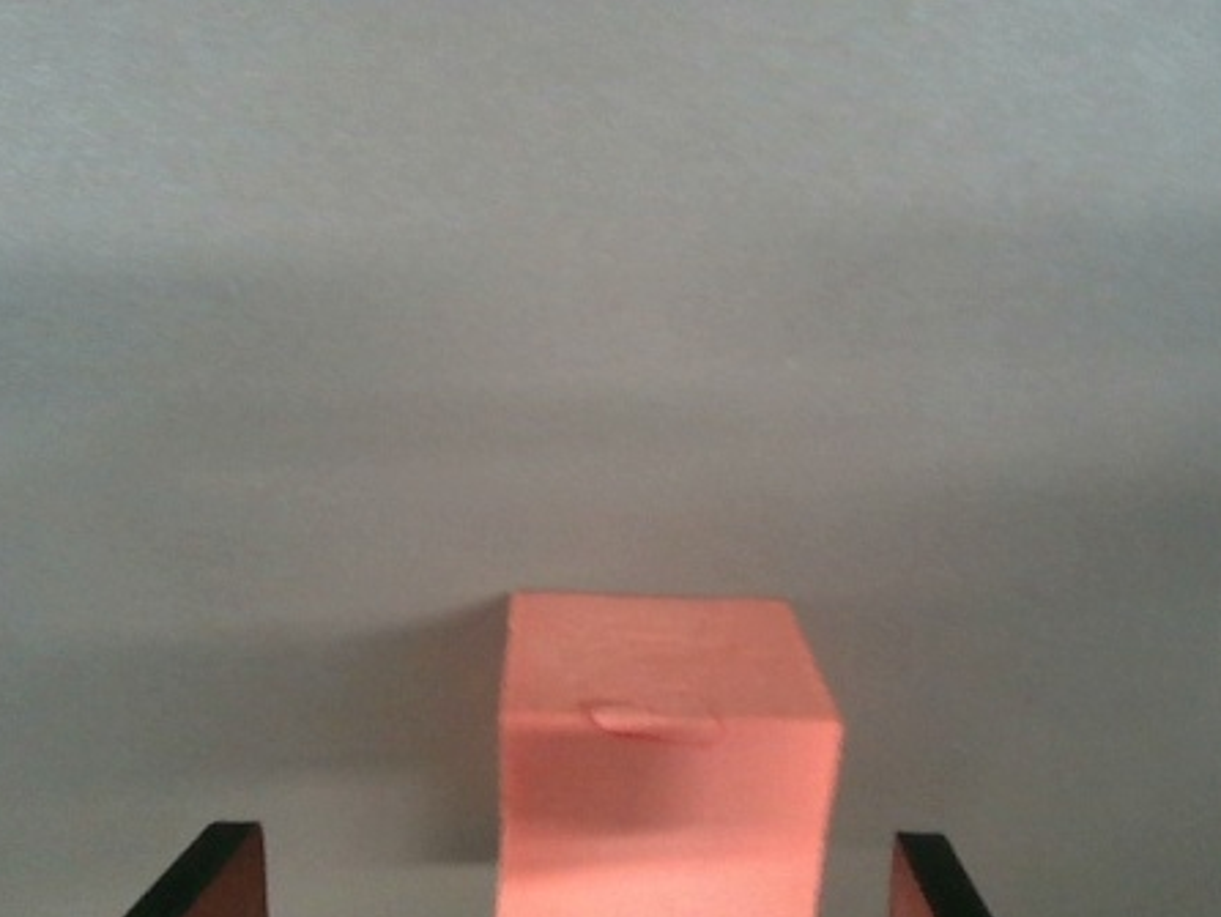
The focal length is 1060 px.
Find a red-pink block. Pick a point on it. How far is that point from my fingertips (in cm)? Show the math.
Where the fingertips would meet: pixel (579, 891), depth: about 16.4 cm
Red-pink block: pixel (672, 732), depth: about 18.4 cm
Ahead = object depth - fingertip depth = 18.4 - 16.4 = 2.0 cm
Right of the fingertips: about 1.5 cm
Down from the fingertips: about -2.0 cm
Straight-line distance = sqrt(ahead^2 + right^2 + down^2) = sqrt(2.0^2 + 1.5^2 + (-2.0)^2) = 3.2 cm
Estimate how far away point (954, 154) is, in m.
0.214
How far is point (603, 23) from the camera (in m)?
0.204
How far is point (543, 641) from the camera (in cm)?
21.3
